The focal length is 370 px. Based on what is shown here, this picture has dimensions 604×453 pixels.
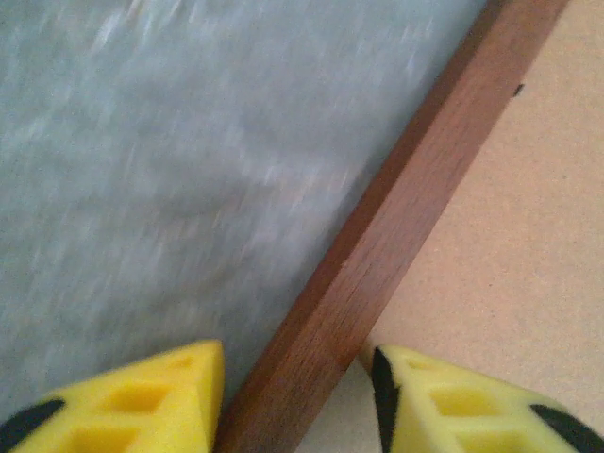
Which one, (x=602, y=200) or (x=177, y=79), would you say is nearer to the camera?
(x=177, y=79)

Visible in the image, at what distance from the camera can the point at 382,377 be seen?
79mm

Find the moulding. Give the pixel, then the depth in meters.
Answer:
[396, 198], 0.087 meters

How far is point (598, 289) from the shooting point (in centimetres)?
12.2

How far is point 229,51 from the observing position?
9.2 cm

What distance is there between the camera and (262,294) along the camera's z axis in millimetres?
96

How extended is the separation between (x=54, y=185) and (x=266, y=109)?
5.3cm

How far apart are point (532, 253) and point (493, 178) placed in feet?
0.091

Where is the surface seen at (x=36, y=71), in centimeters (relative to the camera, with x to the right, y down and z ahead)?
(-5.9, -3.5, 8.3)

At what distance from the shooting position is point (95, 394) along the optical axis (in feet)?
0.222

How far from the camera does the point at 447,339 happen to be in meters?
0.110

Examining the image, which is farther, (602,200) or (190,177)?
(602,200)

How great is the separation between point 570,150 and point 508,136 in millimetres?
24

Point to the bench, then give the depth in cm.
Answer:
[392,226], 8.7 cm

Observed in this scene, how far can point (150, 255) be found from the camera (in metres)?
0.090

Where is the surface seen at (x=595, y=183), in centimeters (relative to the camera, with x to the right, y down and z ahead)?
(9.8, -1.4, 12.0)

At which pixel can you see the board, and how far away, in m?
[510, 237], 0.114 m

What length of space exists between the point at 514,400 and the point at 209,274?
69 mm

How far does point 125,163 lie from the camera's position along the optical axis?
0.287 feet
